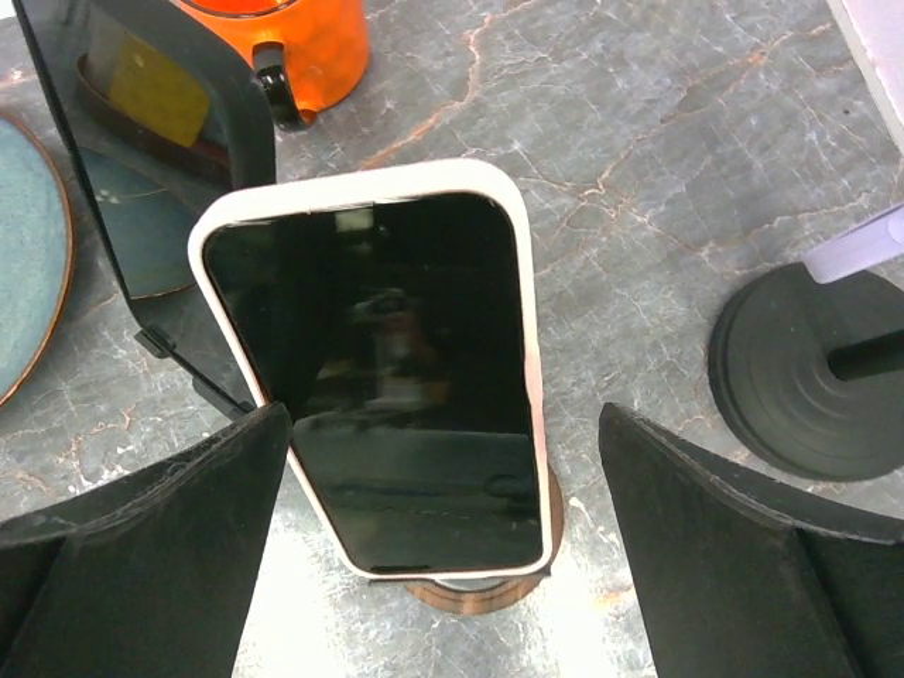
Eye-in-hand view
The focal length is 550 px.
Operator: is the white-cased black phone at (396, 382) down or up from the round brown stand at (479, 596) in the frame
Robot: up
Operator: Should the robot move its gripper left or right to get away from the round brown stand at (479, 596)?
Robot: left
Operator: Versus the white-cased black phone at (396, 382), is the round brown stand at (479, 596) closer or farther in camera depth?
Robot: farther
Operator: Please indicate whether the white-cased black phone at (396, 382) is to the right or left of the gripper jaws in the image.
Robot: left
